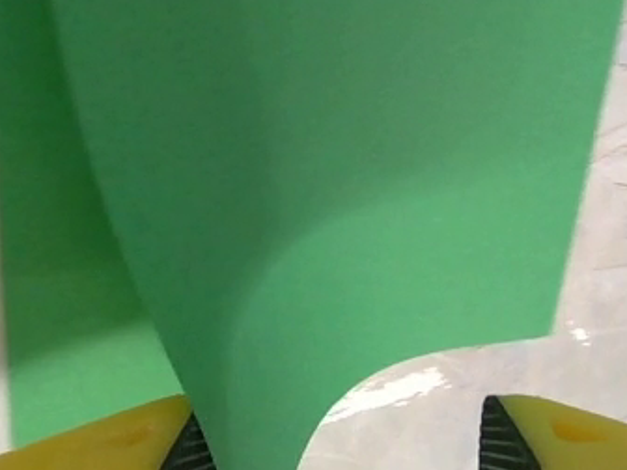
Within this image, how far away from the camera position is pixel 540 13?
0.12m

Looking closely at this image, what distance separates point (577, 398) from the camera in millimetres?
174

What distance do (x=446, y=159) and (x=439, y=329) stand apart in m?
0.04

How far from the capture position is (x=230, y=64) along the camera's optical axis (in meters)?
0.10

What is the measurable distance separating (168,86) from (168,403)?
4.0cm

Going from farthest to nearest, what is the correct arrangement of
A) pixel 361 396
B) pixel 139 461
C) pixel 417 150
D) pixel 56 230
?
pixel 361 396, pixel 417 150, pixel 56 230, pixel 139 461

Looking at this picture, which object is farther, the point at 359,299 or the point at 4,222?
the point at 359,299

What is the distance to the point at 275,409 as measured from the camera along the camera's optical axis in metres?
0.13

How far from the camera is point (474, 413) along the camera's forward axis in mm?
158

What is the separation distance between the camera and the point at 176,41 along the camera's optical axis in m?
0.09

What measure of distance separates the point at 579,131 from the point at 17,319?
99 millimetres

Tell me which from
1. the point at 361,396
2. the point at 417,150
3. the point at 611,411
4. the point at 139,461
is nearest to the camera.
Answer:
the point at 139,461

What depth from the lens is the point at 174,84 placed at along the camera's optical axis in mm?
95

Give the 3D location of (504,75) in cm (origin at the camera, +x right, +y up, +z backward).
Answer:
(3.2, 2.7, -11.9)

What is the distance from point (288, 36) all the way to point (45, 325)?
0.171 ft

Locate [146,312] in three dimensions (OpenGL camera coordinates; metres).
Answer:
(-0.024, -0.011, -0.110)

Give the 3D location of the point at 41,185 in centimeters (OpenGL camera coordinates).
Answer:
(-3.4, 0.6, -9.4)

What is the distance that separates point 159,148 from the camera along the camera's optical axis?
0.324ft

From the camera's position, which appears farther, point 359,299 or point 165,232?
point 359,299

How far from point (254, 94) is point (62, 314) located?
1.60 inches

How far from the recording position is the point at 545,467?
0.235 feet
